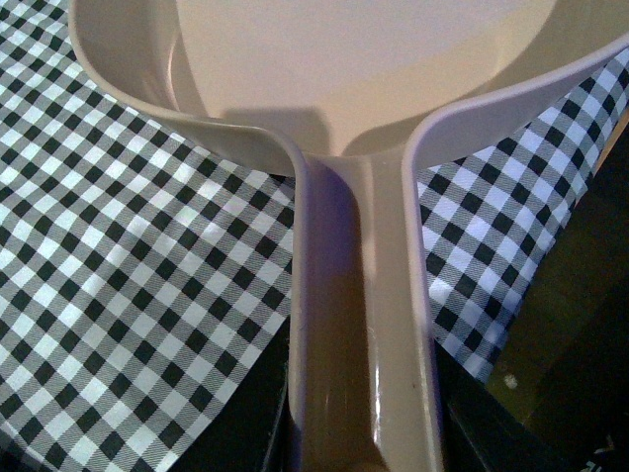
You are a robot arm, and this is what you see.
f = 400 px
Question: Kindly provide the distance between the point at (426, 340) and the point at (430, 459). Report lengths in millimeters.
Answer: 21 millimeters

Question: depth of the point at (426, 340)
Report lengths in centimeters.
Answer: 7.9 centimeters

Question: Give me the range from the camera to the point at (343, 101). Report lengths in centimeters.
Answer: 17.7 centimeters

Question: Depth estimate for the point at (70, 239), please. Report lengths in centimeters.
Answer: 23.2 centimeters

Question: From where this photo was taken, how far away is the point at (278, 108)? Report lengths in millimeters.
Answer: 182 millimeters

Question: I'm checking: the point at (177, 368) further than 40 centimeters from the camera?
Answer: no

